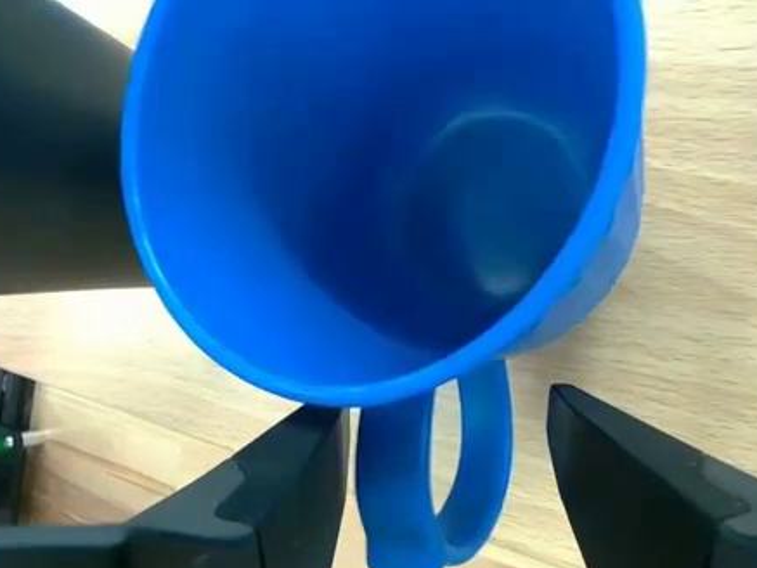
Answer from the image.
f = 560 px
Operator: Suppose you drive the end effector forward by 90 mm. Would you still come up short of the blue handled plastic mug?
Robot: no
Operator: To center the gripper's aim on the blue handled plastic mug, which vertical direction in the camera picture?
Robot: up
Operator: Left/right offset of the blue handled plastic mug with respect to the end effector? I need it in millimeters.
Robot: left: 15 mm
